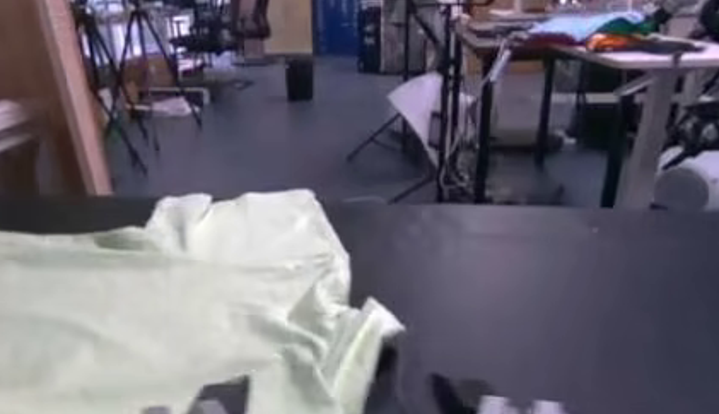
Is the shirt at column 24, row 325 nearer to the camera than pixel column 234, row 267, or the other way round?
(1) the shirt at column 24, row 325
(2) pixel column 234, row 267
=> (1)
Is pixel column 600, row 134 nearer to the camera than pixel column 251, row 79, or the other way round?
(1) pixel column 600, row 134
(2) pixel column 251, row 79
=> (1)
Is pixel column 169, row 129 nearer to the camera than pixel column 434, row 29, or the other way round?
(1) pixel column 434, row 29
(2) pixel column 169, row 129
=> (1)
Is pixel column 161, row 146 nearer to the camera than pixel column 105, row 175, or the other way round?
(1) pixel column 105, row 175
(2) pixel column 161, row 146
=> (1)
